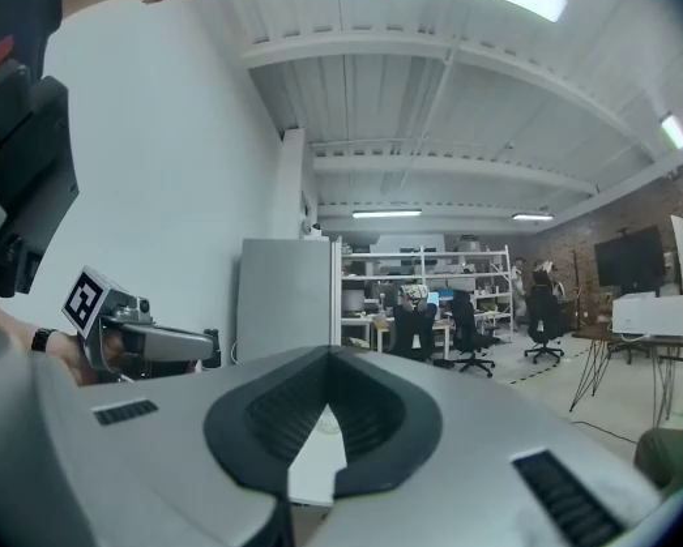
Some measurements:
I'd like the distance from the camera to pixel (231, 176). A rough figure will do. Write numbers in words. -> One hundred centimetres.
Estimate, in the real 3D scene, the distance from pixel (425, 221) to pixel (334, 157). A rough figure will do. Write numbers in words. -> Two hundred sixty-two centimetres.
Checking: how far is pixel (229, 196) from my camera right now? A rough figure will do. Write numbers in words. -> One hundred centimetres.
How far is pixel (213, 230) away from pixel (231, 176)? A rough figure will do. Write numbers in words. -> Thirty-eight centimetres.
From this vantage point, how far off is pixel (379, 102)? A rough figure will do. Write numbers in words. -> One hundred forty-four centimetres.
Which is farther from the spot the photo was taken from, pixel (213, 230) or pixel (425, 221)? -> Pixel (425, 221).
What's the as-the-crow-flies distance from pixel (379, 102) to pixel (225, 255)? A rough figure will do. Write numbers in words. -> One hundred eighty-seven centimetres.
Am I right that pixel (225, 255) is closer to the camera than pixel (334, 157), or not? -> Yep.
